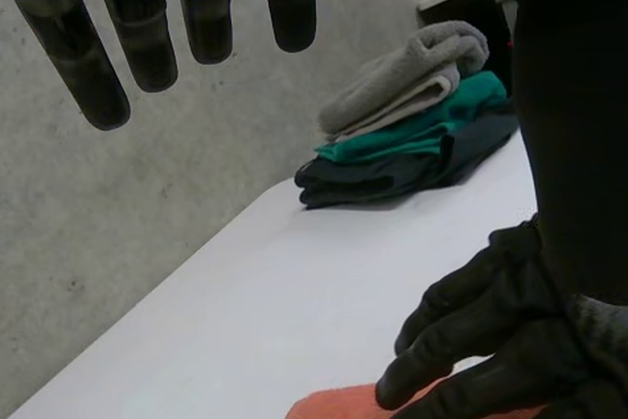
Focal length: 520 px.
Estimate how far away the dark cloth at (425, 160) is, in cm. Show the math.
Real size ≈ 27.2 cm
Endpoints: (302, 193), (506, 139)
Apparent size = √((506 − 302)² + (193 − 139)²) = 211 px
Distance = focal length × real size ÷ apparent size = 520 × 27.2 ÷ 211 = 67.0 cm
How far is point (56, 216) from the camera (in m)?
0.663
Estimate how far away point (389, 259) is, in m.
0.502
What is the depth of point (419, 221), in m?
0.548
